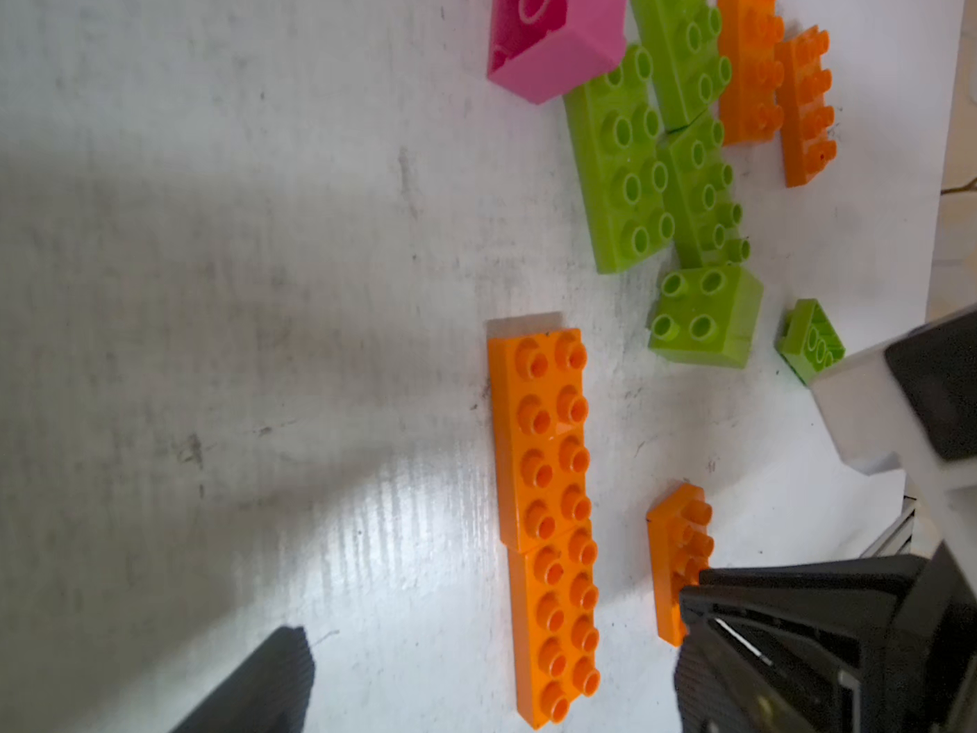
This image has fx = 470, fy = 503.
Input: How far are the tips of the gripper jaws from the pink brick, in millimeters?
Output: 130
